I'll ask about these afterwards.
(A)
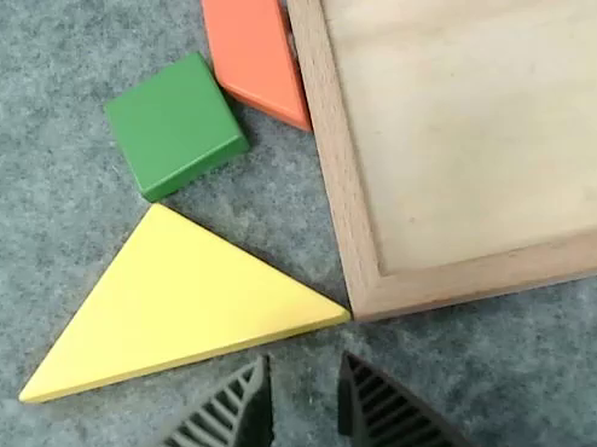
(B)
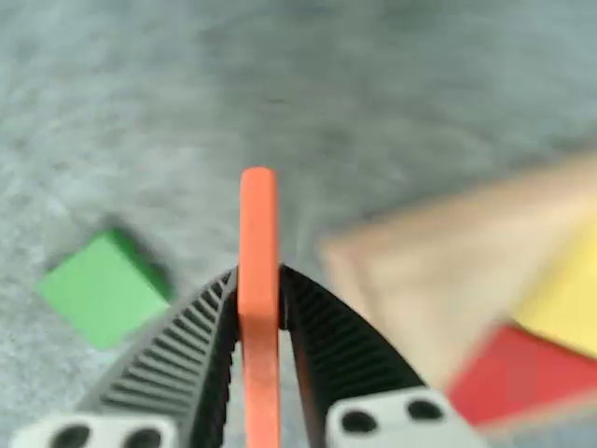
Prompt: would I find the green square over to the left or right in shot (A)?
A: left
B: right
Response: A

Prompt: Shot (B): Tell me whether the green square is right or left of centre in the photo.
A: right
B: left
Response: B

